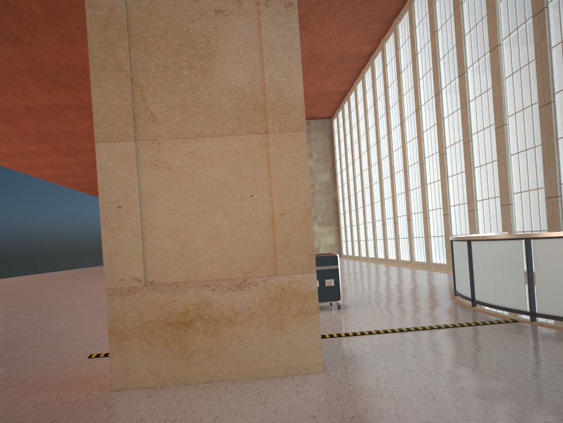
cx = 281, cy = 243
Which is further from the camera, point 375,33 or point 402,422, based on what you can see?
point 375,33

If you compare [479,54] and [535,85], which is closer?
[535,85]

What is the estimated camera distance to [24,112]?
50.1m

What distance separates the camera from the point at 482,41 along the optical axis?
2304cm

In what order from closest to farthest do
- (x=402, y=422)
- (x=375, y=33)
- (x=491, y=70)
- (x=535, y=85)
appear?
(x=402, y=422), (x=535, y=85), (x=491, y=70), (x=375, y=33)

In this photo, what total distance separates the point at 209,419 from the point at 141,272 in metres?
2.46

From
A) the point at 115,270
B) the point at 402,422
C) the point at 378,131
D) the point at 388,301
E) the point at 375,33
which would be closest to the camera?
the point at 402,422

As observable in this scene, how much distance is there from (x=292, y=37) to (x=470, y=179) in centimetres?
2017

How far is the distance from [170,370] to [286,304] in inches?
75.1

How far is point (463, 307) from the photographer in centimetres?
1218

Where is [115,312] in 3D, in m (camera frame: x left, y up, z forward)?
(2.36, -0.97, 6.90)

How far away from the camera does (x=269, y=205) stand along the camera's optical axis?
709 cm

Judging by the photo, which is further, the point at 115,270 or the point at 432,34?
the point at 432,34

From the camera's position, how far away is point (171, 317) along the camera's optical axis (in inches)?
274

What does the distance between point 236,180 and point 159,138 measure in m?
1.25

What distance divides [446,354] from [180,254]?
4359 millimetres

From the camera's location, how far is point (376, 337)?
30.4 ft

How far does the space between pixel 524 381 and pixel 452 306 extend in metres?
6.63

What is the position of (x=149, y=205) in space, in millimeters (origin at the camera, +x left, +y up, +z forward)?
(1888, 548, 6974)

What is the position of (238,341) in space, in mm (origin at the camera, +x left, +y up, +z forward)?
(614, -1415, 7016)

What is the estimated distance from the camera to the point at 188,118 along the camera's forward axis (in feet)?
23.0

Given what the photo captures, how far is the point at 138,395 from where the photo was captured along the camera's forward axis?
6.60 meters

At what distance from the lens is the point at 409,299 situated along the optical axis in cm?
1449
